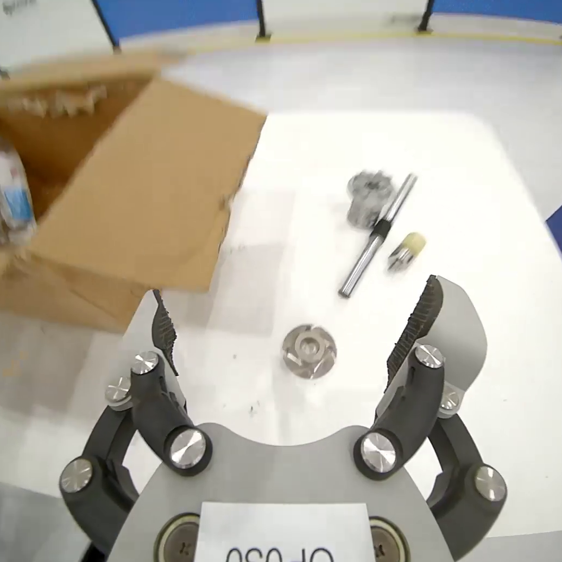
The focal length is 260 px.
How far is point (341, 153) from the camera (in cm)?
42.3
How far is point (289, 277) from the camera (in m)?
0.319
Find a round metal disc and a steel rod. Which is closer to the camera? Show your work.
Round metal disc: pixel (309, 351), depth ≈ 27.1 cm
Steel rod: pixel (377, 236), depth ≈ 31.9 cm
Comparison: 27.1 < 31.9
Closer: round metal disc
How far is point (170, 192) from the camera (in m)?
0.212
